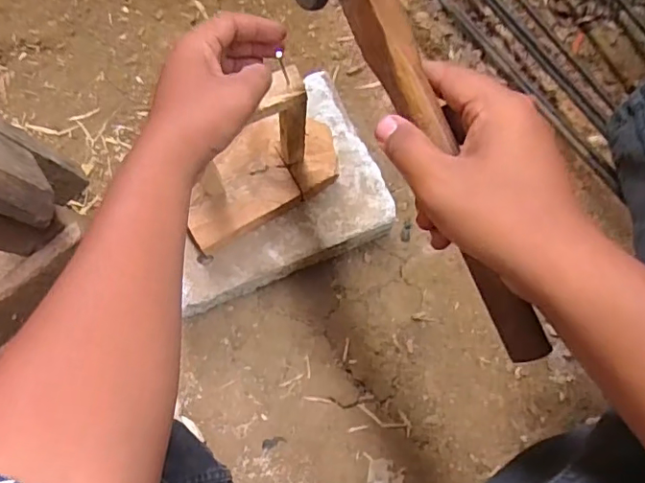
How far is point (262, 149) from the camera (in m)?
0.481
